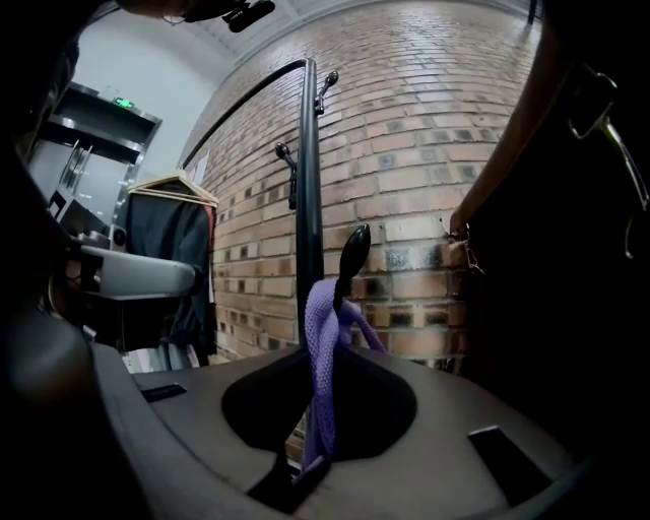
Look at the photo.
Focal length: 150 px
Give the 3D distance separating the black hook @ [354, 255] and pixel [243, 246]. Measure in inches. approx. 21.0 in
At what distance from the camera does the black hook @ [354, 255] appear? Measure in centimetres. approx. 11.2 cm
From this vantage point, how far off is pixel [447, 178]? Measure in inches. approx. 10.8 in
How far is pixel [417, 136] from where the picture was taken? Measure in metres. approx. 0.305 m
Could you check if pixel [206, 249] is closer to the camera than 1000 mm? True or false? true
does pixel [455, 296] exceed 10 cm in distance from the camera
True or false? true
